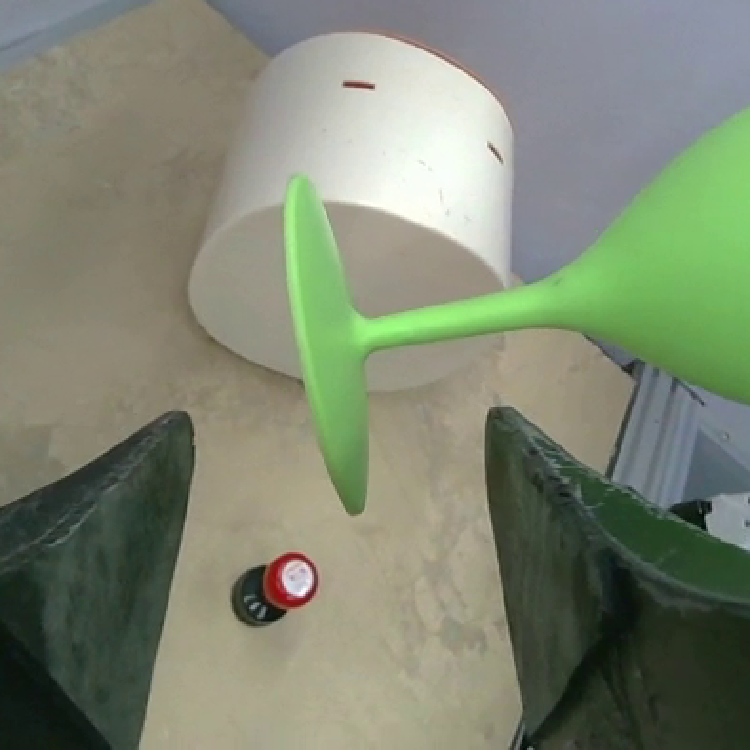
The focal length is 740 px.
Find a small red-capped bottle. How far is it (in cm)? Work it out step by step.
Position in the image: (275, 589)
Edge pixels: (263, 566), (286, 612)
Size in pixels = √((286 − 263)² + (612 − 566)²) = 51 px
Actual size ≈ 3.3 cm
Distance from the camera = focal length × actual size ÷ size in pixels = 740 × 3.3 ÷ 51 = 47.9 cm
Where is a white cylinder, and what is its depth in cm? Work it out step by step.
Position in the image: (400, 139)
Edge pixels: (222, 170), (508, 257)
Size in pixels = √((508 − 222)² + (257 − 170)²) = 299 px
Actual size ≈ 20.8 cm
Distance from the camera = focal length × actual size ÷ size in pixels = 740 × 20.8 ÷ 299 = 51.5 cm
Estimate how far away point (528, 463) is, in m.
0.110
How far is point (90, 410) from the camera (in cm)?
55.5
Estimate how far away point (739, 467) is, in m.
0.894
